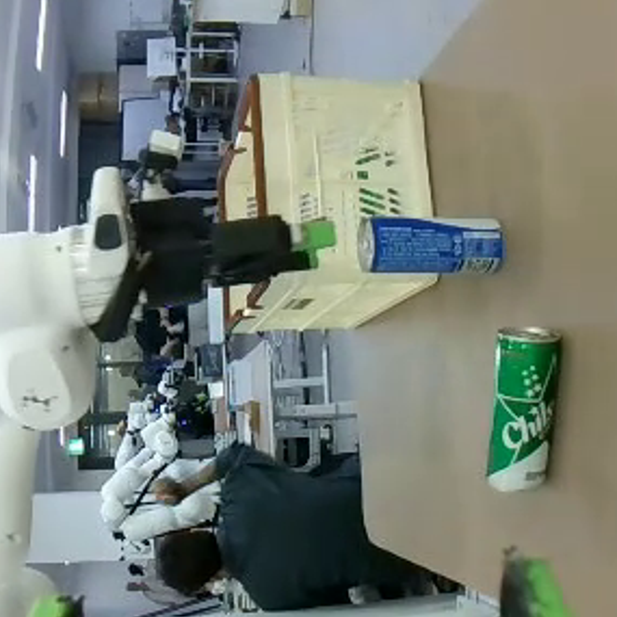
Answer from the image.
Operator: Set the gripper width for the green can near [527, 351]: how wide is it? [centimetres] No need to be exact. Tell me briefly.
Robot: Just about 5 cm.
